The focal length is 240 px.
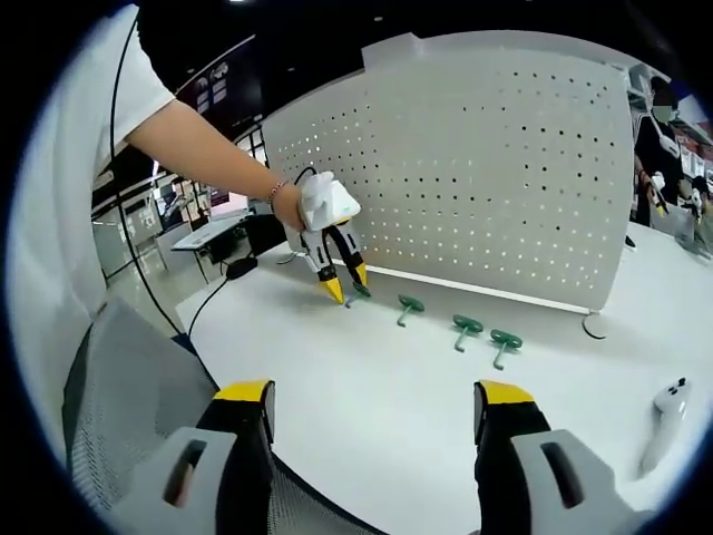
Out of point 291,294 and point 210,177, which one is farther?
point 291,294

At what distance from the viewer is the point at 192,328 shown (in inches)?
14.86

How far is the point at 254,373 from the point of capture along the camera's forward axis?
27.1cm

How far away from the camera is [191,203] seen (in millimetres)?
3668

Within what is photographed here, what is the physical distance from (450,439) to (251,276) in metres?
0.56

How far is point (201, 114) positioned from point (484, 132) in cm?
91.7

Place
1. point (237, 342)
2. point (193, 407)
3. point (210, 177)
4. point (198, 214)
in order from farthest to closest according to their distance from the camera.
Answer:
point (198, 214), point (237, 342), point (210, 177), point (193, 407)

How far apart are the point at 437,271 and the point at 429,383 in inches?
8.27

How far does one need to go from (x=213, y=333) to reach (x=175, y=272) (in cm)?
423.9

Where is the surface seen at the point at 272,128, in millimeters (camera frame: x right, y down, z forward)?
(-232, -345, 450)

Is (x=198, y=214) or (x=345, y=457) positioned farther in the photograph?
(x=198, y=214)

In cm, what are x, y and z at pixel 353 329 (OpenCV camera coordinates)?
(-2.3, 8.0, 33.3)

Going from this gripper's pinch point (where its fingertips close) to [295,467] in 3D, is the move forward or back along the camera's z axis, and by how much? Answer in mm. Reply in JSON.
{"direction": "forward", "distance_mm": 30}

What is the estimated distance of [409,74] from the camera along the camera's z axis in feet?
0.81

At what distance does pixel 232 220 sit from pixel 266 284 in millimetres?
436

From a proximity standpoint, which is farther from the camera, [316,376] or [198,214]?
[198,214]

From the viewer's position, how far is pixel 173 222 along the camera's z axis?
3486mm

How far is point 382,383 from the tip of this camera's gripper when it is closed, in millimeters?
133

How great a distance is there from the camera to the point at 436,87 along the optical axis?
240 millimetres

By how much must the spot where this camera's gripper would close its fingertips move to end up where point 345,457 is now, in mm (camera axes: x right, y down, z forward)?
(-33, 114, 40)

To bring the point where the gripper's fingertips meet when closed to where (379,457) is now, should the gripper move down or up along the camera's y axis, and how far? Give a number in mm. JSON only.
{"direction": "down", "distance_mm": 110}

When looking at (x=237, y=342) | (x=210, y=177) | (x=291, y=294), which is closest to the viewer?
(x=210, y=177)

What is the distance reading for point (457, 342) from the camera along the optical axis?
10.74 inches

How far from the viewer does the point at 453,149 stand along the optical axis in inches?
10.96

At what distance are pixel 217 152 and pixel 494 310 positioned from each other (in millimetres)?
461

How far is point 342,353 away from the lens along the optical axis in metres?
0.29

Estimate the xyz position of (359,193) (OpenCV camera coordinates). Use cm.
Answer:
(-1.9, -14.5, 40.8)
